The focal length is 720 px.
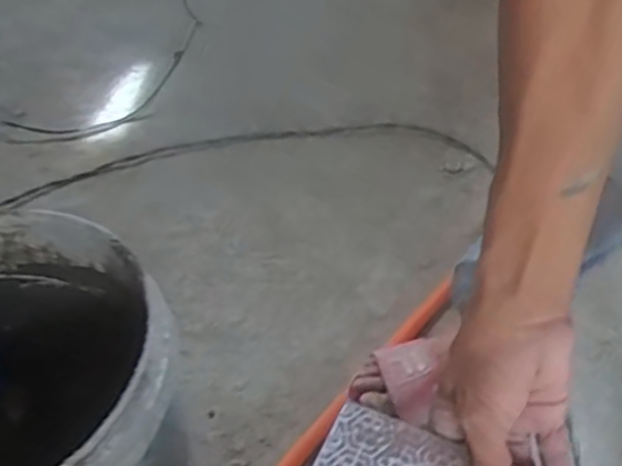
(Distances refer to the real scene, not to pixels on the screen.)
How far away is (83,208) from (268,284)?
336 mm

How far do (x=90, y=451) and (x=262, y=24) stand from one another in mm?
1254

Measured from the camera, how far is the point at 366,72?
1.651m

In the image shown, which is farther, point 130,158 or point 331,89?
point 331,89

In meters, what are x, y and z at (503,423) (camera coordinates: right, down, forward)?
(0.104, 0.103, 0.375)

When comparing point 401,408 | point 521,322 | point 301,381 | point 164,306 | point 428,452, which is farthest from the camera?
point 301,381

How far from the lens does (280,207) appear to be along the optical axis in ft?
3.668

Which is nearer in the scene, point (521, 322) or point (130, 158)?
point (521, 322)

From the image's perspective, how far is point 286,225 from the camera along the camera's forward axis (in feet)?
3.588

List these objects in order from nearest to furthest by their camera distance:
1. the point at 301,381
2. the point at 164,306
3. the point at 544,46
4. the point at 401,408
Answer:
1. the point at 544,46
2. the point at 164,306
3. the point at 401,408
4. the point at 301,381

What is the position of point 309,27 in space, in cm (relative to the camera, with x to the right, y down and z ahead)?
(0.3, -45.6, 165.2)

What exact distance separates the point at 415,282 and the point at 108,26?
918 millimetres

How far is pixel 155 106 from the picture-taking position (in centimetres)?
132.2

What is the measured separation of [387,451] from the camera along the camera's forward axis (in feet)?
1.361

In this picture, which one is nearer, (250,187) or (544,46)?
(544,46)

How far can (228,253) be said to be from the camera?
41.80 inches

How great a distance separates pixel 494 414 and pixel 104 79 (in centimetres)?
119.2

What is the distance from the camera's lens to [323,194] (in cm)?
113.2

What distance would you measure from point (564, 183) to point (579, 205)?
2.0cm

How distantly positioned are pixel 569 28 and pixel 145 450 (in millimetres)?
416

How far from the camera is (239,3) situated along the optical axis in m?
1.592

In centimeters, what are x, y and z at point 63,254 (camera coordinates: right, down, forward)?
(-22.7, 2.2, 68.6)

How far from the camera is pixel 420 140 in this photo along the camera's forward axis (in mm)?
1205
